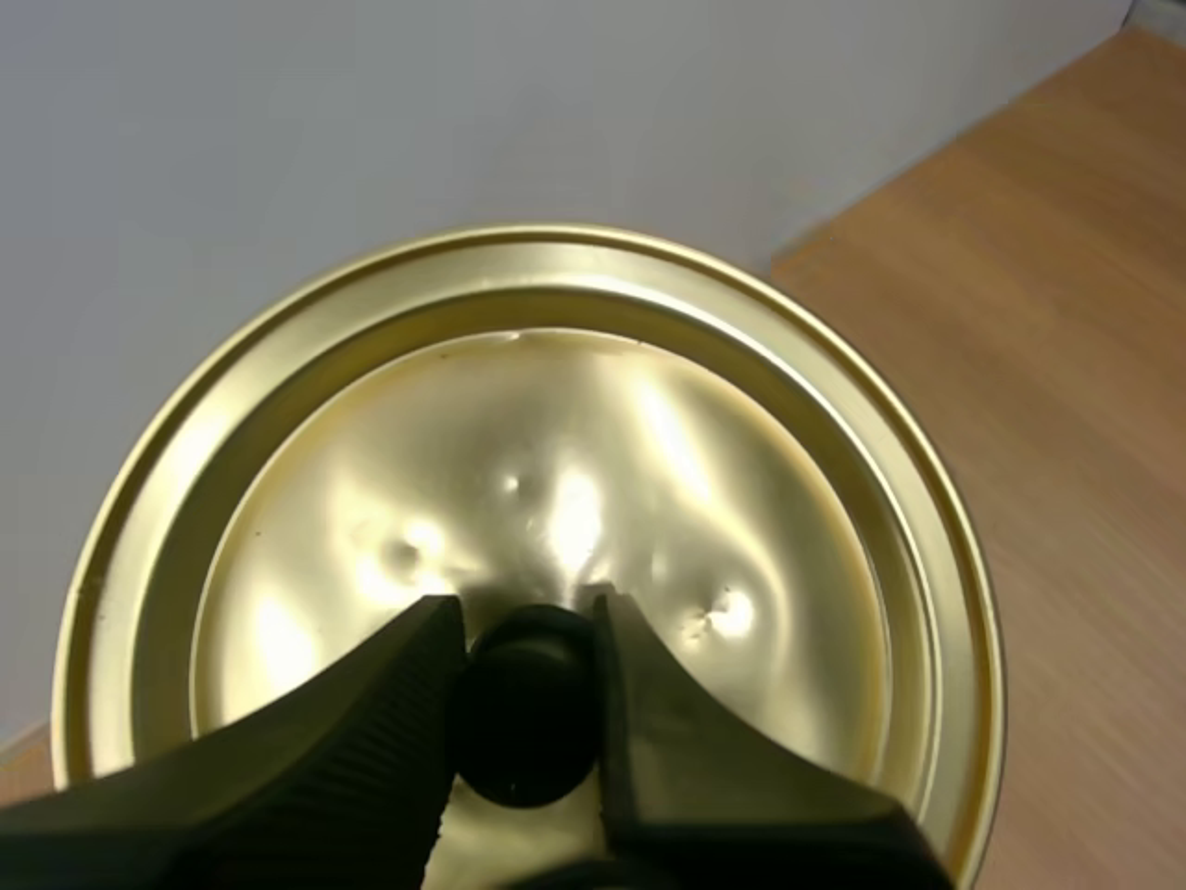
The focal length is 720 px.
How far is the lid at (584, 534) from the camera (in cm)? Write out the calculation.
Real span ≈ 16.6 cm
Edges: (116, 482), (987, 579)
Apparent span = √((987 - 116)² + (579 - 482)²) = 876 px
Distance = focal length × real span / apparent span = 720 × 16.6 / 876 = 13.6 cm
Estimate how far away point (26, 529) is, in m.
0.35
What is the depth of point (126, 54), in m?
0.24
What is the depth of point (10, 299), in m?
0.27
